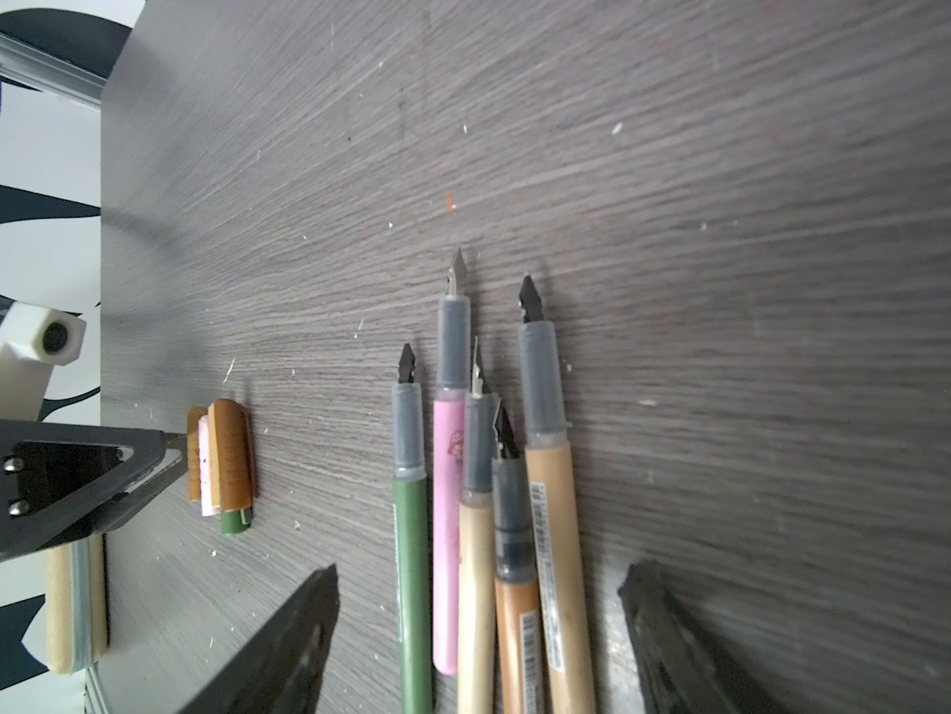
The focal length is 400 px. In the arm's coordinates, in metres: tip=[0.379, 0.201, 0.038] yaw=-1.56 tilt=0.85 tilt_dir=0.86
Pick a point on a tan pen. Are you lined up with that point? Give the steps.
Tan pen: at (546, 427)
Going straight down, the gripper lands at: (517, 568)
Offset right in the image ≈ 0.009 m
Offset up in the image ≈ 0.035 m
Image right, in the arm's axes = (cos(yaw), sin(yaw)) = (cos(-1.56), sin(-1.56)) = (0.011, -1.000)
Image up, in the arm's axes = (-sin(yaw), cos(yaw)) = (1.000, 0.011)
Move = offset right × image right + offset up × image up = 0.009 × (0.011, -1.000) + 0.035 × (1.000, 0.011) = (0.035, -0.009) m
Target = tip + move = (0.379, 0.201) + (0.035, -0.009) = (0.414, 0.192) m
Distance to move = √(0.035² + (-0.009)²) = 0.036 m
Lined up (within 0.02 m)? 0.036 ≥ 0.02, so no
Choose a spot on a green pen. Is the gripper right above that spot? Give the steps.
Green pen: at (411, 529)
Going straight down, the gripper lands at: (517, 568)
Offset right in the image ≈ -0.046 m
Offset up in the image ≈ -0.002 m
Image right, in the arm's axes = (cos(yaw), sin(yaw)) = (cos(-1.56), sin(-1.56)) = (0.011, -1.000)
Image up, in the arm's axes = (-sin(yaw), cos(yaw)) = (1.000, 0.011)
Move = offset right × image right + offset up × image up = -0.046 × (0.011, -1.000) + (-0.002) × (1.000, 0.011) = (-0.003, 0.046) m
Target = tip + move = (0.379, 0.201) + (-0.003, 0.046) = (0.376, 0.247) m
Distance to move = √((-0.003)² + 0.046²) = 0.046 m
Lined up (within 0.02 m)? 0.046 ≥ 0.02, so no
